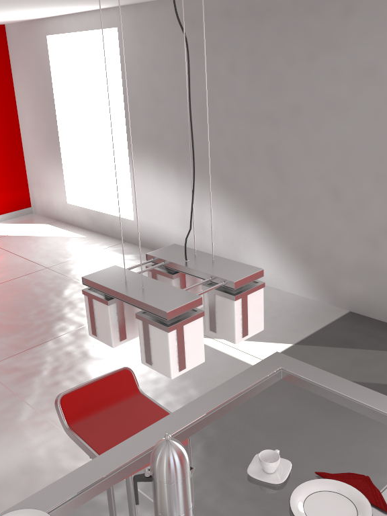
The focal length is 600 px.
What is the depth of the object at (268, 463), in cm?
178.0
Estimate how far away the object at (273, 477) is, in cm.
178.6
